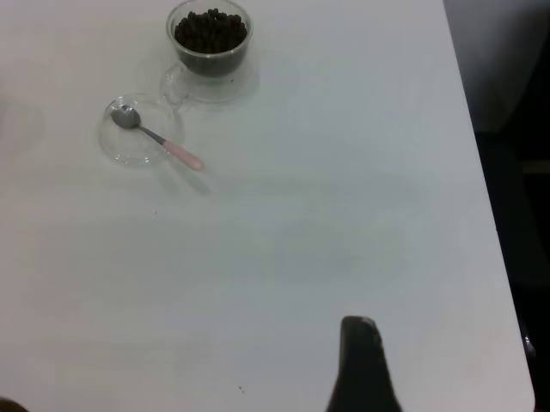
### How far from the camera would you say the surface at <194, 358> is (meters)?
The depth is 0.44 meters.

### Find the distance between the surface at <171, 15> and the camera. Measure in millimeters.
Its depth is about 534 millimeters.

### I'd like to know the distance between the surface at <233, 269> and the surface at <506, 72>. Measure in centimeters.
~69 centimeters

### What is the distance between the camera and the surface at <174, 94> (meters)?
It's 0.58 meters away.

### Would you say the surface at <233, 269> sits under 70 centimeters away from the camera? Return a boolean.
True

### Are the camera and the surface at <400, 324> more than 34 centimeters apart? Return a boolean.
True

